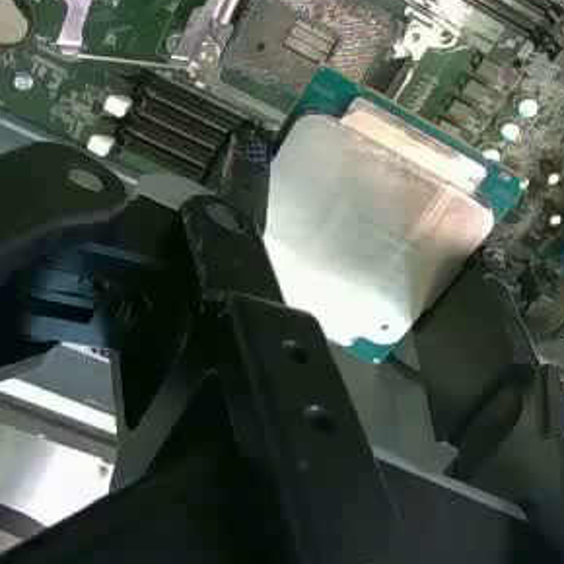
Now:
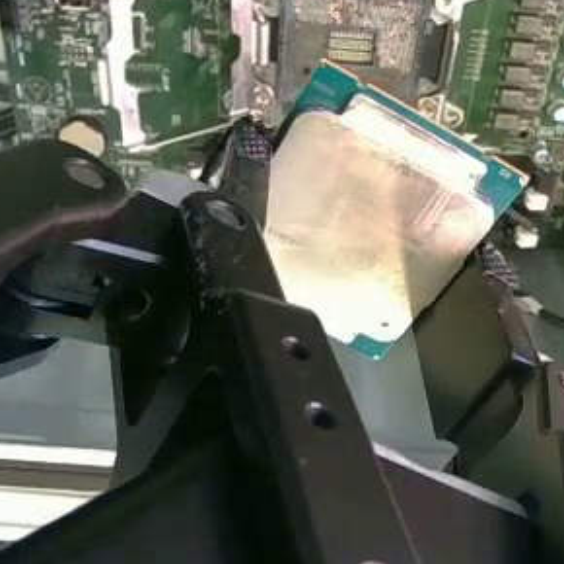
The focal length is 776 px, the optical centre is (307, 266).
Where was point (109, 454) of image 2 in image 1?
out of view
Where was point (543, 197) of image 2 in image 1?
hidden
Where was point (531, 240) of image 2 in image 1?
hidden
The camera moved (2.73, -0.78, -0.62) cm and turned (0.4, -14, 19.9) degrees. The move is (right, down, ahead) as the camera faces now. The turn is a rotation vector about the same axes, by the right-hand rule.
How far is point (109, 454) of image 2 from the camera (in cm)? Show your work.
In image 1: out of view, so can't triangulate
Estimated depth ≈ 24.2 cm
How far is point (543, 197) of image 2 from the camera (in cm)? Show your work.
In image 1: hidden, so can't triangulate
Estimated depth ≈ 33.5 cm
